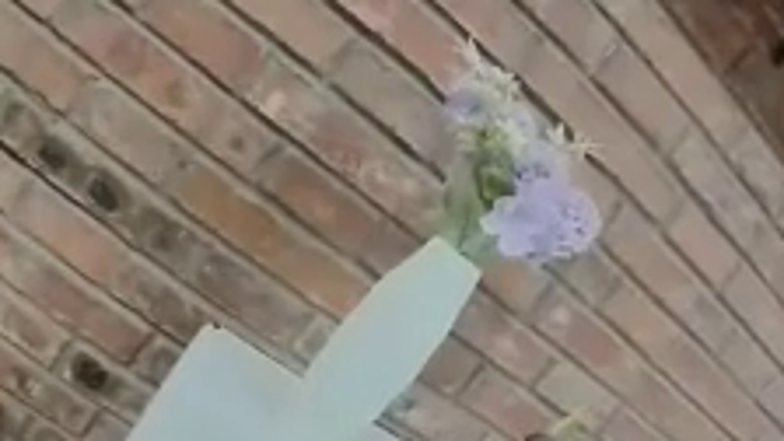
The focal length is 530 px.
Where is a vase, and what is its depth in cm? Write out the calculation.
Position in the image: (376, 355)
Edges: (299, 439), (463, 256)
Span in the image = sqrt((463 - 299)^2 + (439 - 256)^2) = 246 px
Actual span ≈ 20.2 cm
Distance = focal length * actual span / span in the image = 530 * 20.2 / 246 = 43.5 cm
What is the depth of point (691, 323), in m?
0.63
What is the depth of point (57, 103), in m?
0.41
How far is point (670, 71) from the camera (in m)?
0.52
